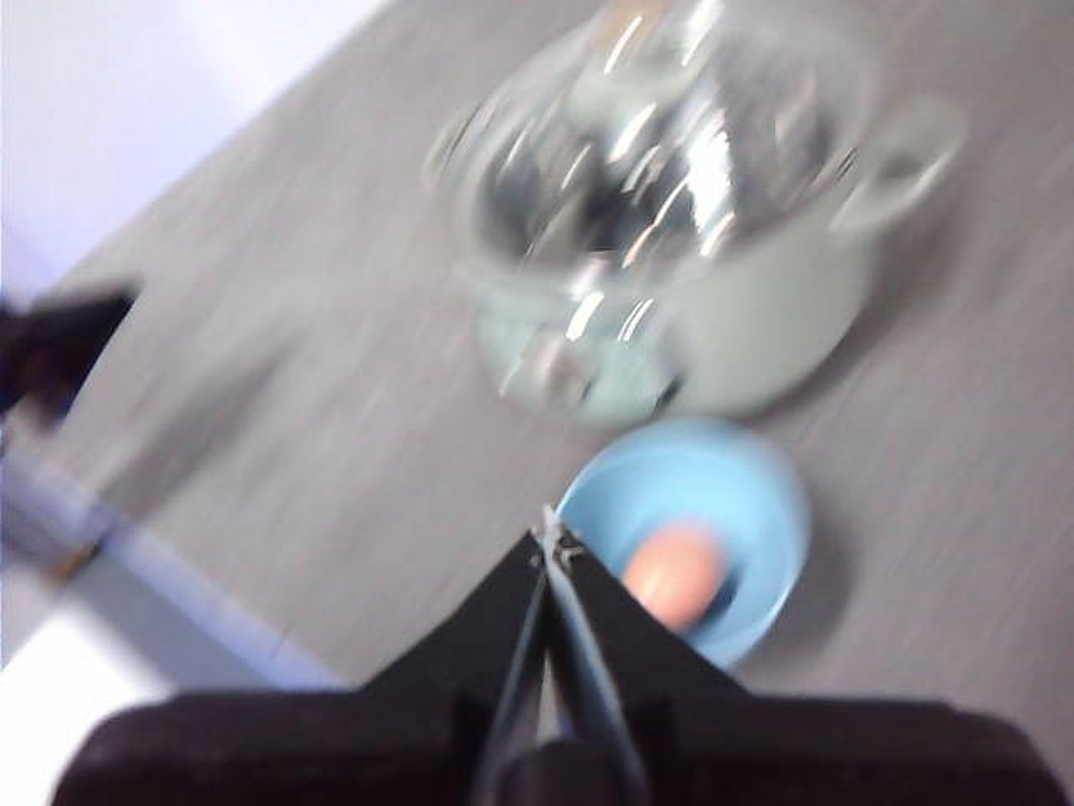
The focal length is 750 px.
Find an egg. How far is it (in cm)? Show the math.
Location: (680, 573)
Edge pixels: (646, 539), (710, 603)
Size in pixels = sqrt((710 - 646)**2 + (603 - 539)**2) = 91 px
Physical size ~ 4.3 cm
Depth = focal length * physical size / size in pixels = 750 * 4.3 / 91 = 35.4 cm
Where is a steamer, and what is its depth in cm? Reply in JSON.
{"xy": [697, 252], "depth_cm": 35.5}
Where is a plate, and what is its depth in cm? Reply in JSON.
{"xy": [759, 501], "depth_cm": 37.8}
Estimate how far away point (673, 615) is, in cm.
36.2
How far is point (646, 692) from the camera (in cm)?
7.9
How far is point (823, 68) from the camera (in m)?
0.42
